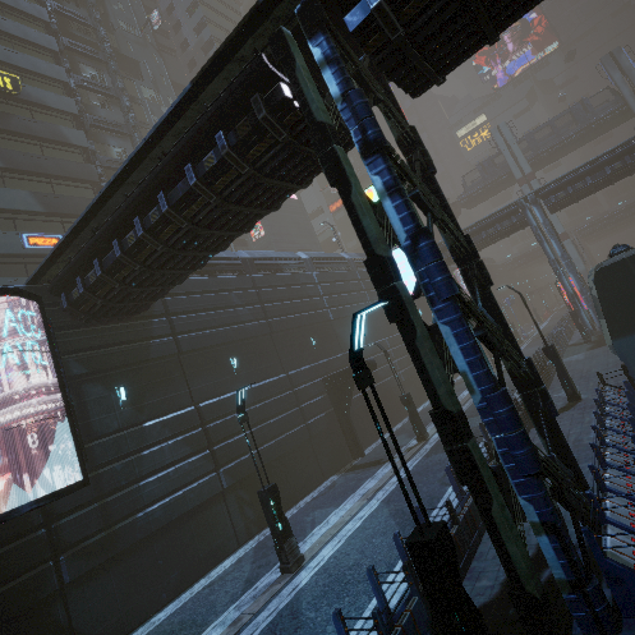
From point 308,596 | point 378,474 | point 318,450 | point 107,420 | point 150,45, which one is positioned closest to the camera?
point 308,596

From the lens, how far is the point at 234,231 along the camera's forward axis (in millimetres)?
12611

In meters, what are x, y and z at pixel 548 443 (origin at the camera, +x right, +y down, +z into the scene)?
(4.44, 2.38, 7.88)

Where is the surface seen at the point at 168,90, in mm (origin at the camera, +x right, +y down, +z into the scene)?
(-16567, -25505, 44254)

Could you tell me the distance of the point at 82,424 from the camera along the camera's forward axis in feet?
48.8

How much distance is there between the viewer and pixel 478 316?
7.50 m

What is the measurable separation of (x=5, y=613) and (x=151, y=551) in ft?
13.5

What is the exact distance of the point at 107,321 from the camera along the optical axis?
16542 millimetres

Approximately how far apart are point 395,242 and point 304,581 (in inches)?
385

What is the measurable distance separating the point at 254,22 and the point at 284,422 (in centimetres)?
1756

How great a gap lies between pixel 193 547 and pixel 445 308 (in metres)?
14.3

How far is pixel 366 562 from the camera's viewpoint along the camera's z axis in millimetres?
11605

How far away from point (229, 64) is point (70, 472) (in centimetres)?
1316

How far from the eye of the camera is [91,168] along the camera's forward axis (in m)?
30.0

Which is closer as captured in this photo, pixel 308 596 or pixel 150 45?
pixel 308 596

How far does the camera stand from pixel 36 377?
14.1 meters

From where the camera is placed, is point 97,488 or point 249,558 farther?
point 249,558

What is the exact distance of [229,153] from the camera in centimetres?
947

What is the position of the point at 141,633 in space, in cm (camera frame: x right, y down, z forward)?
(-533, 952, 1356)

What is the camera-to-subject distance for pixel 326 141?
7.88 metres

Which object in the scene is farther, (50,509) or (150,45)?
(150,45)

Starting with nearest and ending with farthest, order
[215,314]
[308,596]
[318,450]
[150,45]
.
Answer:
[308,596]
[215,314]
[318,450]
[150,45]

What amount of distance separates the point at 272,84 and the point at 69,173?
85.7 feet
